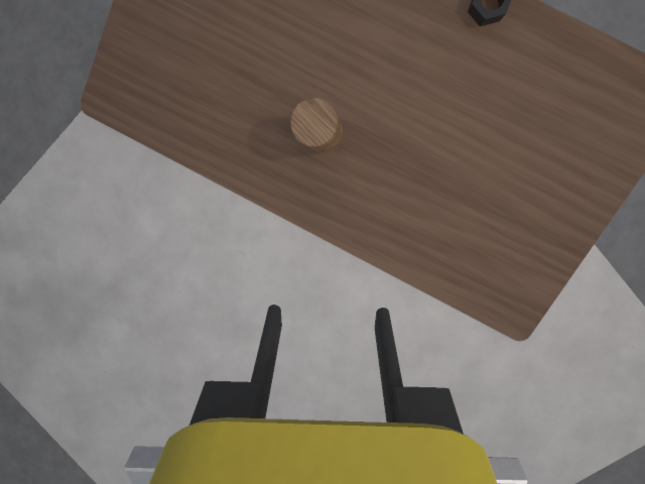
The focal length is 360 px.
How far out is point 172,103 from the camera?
47.8 centimetres

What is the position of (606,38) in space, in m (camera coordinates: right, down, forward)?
(0.321, -0.230, 0.401)

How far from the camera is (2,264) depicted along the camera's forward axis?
21.98 inches

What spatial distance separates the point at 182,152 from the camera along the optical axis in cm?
48.8

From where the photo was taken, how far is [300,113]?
0.372 meters

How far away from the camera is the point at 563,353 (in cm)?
47.0

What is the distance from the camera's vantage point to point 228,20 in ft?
1.479

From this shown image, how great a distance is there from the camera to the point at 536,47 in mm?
411

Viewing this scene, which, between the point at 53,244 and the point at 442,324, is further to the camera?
the point at 53,244

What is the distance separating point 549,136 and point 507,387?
0.332 metres

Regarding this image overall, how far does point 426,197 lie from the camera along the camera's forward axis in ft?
1.496

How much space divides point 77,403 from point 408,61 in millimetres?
712

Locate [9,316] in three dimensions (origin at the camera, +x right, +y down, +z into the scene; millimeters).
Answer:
(-495, 117, 573)

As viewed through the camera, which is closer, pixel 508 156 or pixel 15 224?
pixel 508 156

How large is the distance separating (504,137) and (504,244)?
0.433ft

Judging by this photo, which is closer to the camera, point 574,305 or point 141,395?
point 574,305

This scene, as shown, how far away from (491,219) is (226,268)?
362mm
